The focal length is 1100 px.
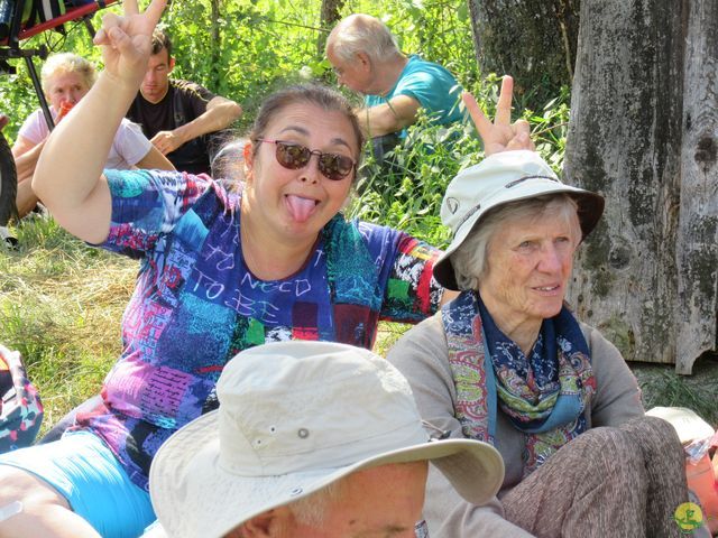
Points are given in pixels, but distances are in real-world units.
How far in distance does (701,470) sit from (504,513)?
639mm

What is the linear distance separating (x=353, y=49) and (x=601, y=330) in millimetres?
2971

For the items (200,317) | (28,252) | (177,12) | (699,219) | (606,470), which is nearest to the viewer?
(606,470)

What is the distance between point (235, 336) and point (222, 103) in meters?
4.75

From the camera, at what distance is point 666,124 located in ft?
12.7

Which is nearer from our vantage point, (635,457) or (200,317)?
(635,457)

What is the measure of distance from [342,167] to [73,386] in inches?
85.7

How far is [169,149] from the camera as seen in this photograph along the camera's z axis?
7215mm

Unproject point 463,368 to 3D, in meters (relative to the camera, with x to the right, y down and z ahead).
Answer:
(0.26, 0.25, 2.72)

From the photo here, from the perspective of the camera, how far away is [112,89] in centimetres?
273

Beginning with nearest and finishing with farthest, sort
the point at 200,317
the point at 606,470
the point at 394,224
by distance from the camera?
the point at 606,470
the point at 200,317
the point at 394,224

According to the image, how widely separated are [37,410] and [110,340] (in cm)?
223

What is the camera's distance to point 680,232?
3.91 m

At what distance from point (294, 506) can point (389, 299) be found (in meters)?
1.60

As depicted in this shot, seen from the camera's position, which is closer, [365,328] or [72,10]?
[365,328]

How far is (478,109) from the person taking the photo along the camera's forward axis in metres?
3.09

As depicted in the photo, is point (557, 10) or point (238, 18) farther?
point (238, 18)

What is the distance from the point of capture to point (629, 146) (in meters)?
3.92

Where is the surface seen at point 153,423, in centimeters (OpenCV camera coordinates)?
(-53, 40, 283)

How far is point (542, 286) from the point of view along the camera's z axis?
2797 millimetres

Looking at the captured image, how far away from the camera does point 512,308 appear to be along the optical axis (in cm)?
283

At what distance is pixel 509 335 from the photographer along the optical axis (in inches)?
113

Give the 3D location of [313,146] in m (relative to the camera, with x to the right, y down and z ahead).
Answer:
(-0.12, -0.33, 2.98)
